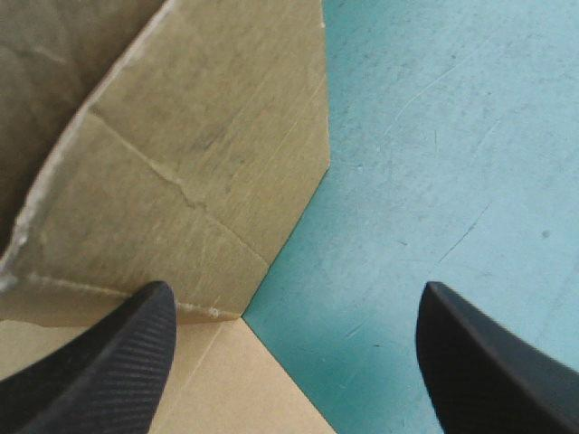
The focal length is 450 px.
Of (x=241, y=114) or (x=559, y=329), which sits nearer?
(x=241, y=114)

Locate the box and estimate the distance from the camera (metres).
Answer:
(195,153), 0.115 metres

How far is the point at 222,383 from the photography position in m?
0.227

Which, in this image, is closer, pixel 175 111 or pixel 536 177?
pixel 175 111

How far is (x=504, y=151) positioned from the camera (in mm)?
255

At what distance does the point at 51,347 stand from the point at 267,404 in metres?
0.116

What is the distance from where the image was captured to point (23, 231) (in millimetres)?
79

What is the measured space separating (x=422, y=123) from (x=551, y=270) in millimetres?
104

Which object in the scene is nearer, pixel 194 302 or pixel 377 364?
pixel 194 302

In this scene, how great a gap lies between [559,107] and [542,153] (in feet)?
0.103

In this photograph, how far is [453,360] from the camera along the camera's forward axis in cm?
9.8

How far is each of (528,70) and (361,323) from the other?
180mm

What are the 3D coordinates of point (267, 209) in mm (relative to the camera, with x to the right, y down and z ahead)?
(-9, 6, 190)

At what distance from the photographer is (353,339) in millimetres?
230

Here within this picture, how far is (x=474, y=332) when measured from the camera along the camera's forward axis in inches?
3.59

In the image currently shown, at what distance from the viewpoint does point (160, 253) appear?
12.4 centimetres

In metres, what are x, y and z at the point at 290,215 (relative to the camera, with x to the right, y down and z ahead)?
(0.001, 0.010, 0.230)

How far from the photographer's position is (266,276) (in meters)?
0.243
